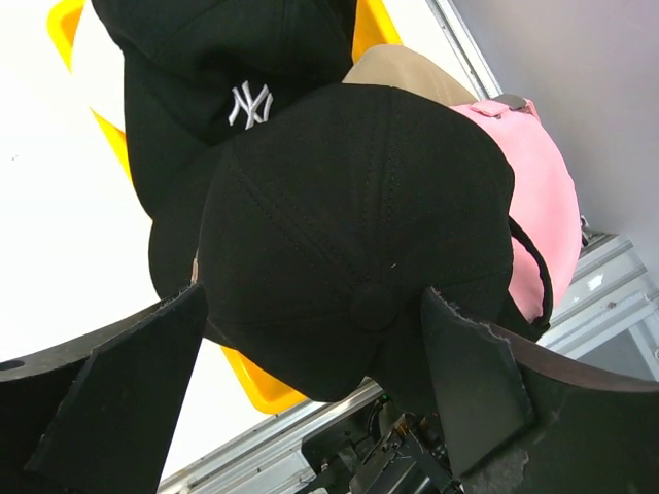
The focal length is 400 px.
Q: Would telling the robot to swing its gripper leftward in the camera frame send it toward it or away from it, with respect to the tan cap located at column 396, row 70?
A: Away from it.
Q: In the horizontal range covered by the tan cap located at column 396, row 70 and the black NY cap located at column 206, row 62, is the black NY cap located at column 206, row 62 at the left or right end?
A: Left.
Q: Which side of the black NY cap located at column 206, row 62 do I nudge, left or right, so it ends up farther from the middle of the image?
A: Right.
